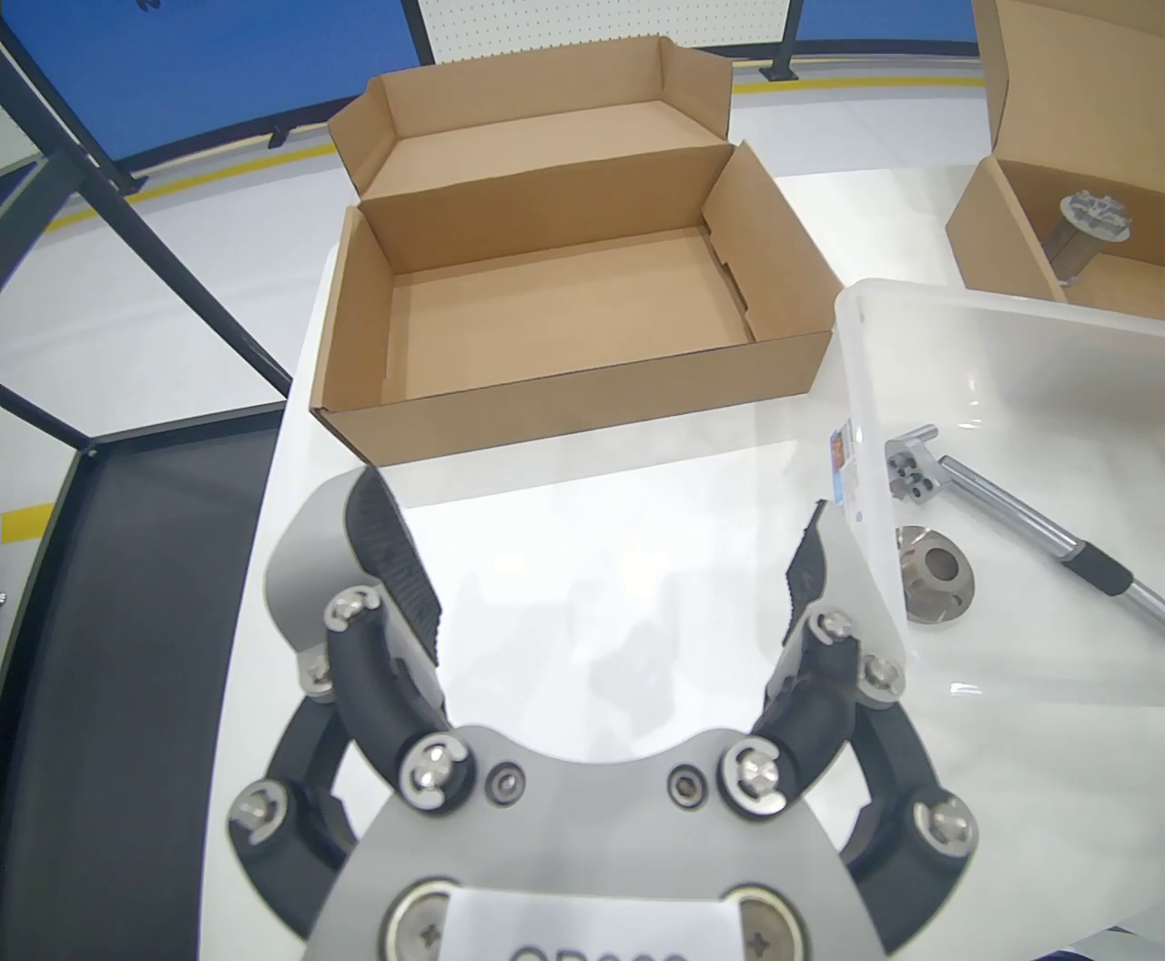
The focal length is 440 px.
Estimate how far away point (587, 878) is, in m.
0.051
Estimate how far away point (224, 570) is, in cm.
48.4
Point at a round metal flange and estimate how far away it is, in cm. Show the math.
Pixel: (936, 571)
Edges: (931, 530), (943, 622)
Apparent span = sqrt((943 - 931)^2 + (622 - 530)^2) = 93 px
Physical span: about 5.1 cm
Distance = focal length * physical span / apparent span = 440 * 5.1 / 93 = 24.1 cm
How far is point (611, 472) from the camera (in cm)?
28.4
